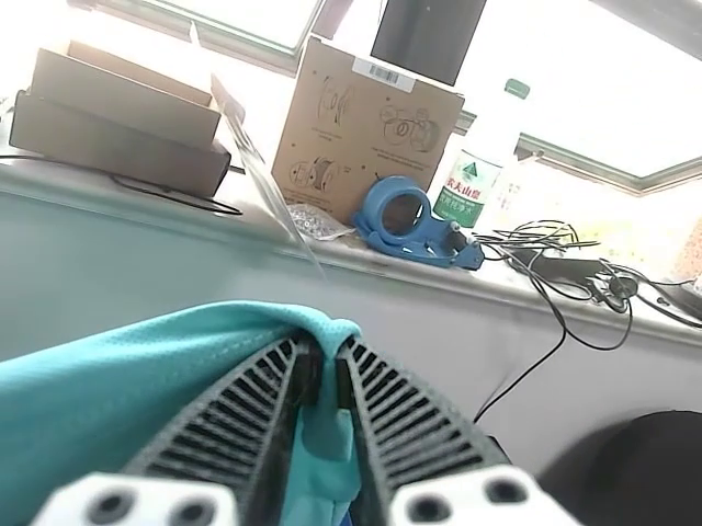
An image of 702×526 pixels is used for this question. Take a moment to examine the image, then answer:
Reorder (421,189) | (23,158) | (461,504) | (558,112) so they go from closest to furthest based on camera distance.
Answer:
(461,504) → (23,158) → (421,189) → (558,112)

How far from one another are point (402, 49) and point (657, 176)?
0.779m

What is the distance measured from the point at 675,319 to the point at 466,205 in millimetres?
370

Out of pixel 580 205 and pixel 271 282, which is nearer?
pixel 271 282

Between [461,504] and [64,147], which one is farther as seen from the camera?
[64,147]

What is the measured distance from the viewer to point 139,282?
1.767 feet

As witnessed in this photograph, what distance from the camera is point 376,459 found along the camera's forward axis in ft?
0.283

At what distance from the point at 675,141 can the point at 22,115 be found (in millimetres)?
1188

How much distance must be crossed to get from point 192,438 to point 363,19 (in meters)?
0.830

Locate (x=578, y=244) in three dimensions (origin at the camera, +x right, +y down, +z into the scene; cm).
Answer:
(36.4, -1.7, 78.1)

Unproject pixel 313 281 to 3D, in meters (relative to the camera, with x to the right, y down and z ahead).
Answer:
(-0.039, 0.031, 0.595)

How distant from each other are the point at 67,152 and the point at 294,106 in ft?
0.835

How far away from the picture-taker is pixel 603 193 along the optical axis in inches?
45.89

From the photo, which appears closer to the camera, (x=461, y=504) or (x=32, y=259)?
(x=461, y=504)

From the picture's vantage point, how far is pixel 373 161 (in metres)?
0.645

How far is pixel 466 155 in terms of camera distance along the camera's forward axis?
26.92 inches

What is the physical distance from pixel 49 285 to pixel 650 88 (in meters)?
1.091

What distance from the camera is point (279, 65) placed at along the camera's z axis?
0.873m

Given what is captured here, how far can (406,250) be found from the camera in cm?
62.8

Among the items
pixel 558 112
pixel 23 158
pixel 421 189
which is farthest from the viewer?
pixel 558 112

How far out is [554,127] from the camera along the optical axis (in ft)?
3.329

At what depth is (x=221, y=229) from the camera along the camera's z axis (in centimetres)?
53.0

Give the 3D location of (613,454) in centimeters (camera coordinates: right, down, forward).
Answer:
(42.3, 31.4, 78.9)
